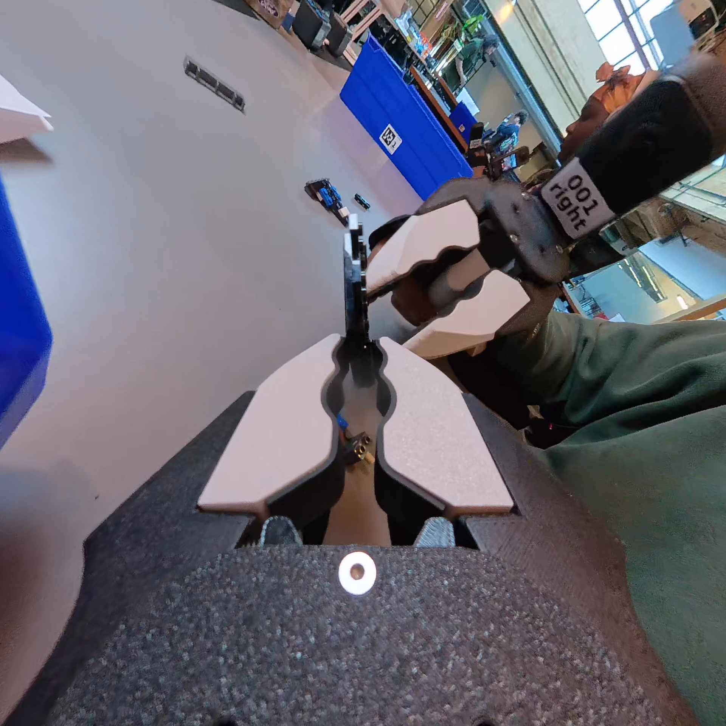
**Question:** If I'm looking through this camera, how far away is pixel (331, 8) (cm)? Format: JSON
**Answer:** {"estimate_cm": 302.4}

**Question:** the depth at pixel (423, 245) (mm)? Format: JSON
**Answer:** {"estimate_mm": 151}

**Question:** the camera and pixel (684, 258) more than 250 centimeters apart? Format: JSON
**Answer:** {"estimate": true}

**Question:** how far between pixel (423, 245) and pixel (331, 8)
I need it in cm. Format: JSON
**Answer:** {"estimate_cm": 451.5}

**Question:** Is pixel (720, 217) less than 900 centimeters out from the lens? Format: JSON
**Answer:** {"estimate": true}

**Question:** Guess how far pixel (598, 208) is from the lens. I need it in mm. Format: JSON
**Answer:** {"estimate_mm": 173}

